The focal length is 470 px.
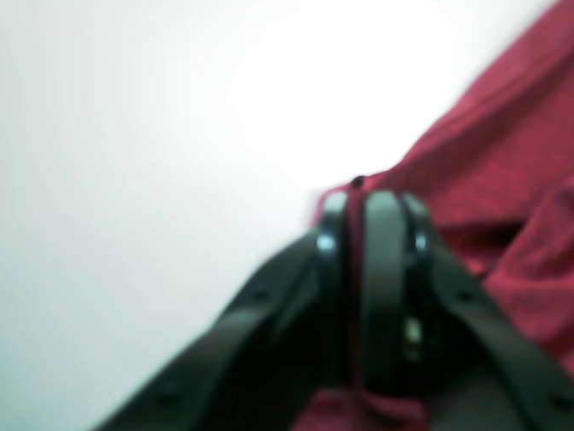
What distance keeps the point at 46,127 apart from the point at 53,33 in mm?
61

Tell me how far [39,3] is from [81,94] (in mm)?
78

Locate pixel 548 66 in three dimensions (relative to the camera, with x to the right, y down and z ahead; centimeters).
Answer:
(10.2, -5.9, 17.3)

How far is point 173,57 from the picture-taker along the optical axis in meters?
0.267

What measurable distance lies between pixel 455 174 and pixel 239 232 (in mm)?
100

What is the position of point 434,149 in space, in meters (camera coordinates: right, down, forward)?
(0.058, -0.026, 0.177)

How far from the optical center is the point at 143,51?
27.5 centimetres

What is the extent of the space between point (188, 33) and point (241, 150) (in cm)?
8.1

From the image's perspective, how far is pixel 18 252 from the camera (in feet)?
0.843

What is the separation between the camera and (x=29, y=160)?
10.80 inches

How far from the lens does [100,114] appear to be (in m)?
0.270

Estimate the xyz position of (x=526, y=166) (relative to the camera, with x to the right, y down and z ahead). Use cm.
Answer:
(9.1, -1.9, 16.7)

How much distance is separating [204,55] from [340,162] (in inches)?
3.93

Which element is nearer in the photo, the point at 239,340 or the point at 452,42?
the point at 239,340

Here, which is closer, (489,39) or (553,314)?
(553,314)

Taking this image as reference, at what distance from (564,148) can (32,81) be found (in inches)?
11.05

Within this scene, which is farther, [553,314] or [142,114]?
[142,114]

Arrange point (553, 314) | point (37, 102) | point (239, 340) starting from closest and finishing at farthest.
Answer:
point (239, 340), point (553, 314), point (37, 102)

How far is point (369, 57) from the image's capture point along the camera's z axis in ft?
0.748

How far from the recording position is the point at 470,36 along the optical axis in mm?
213

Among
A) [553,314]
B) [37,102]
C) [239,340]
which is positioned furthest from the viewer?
[37,102]

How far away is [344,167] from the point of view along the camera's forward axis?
21.2 cm

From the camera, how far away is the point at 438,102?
0.207m
